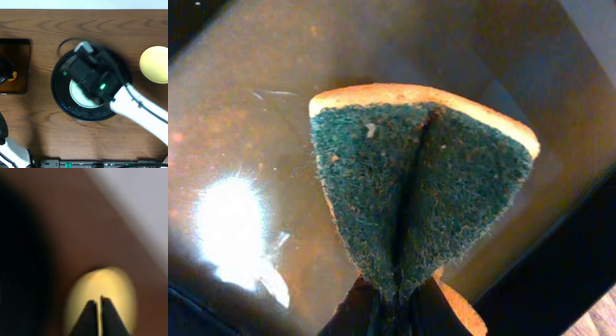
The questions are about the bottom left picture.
### For this image, determine the depth of the yellow plate @ (112,282).
(A) 82 cm
(B) 253 cm
(C) 144 cm
(D) 47 cm
D

### Is point (16,276) less than 20 cm out from the lens?
(A) No
(B) Yes
A

### Say the depth of the tray @ (25,251).
(A) 11 cm
(B) 34 cm
(C) 19 cm
B

### Out of point (136,187) and point (79,327), which one is the farther away?
(A) point (79,327)
(B) point (136,187)
B

### If you measured from the camera, would point (51,276) or point (151,257) be closer?
(A) point (51,276)
(B) point (151,257)
A

### For this image, determine the depth of point (43,311).
(A) 13 cm
(B) 21 cm
(C) 8 cm
(D) 35 cm
D

### What's the 3D distance the tray @ (25,251) to the yellow plate @ (112,282)?
(A) 6 cm
(B) 46 cm
(C) 12 cm
(D) 23 cm
D

### Tell me the distance from the viewpoint to point (16,288).
(A) 112 cm
(B) 209 cm
(C) 60 cm
(D) 32 cm
D

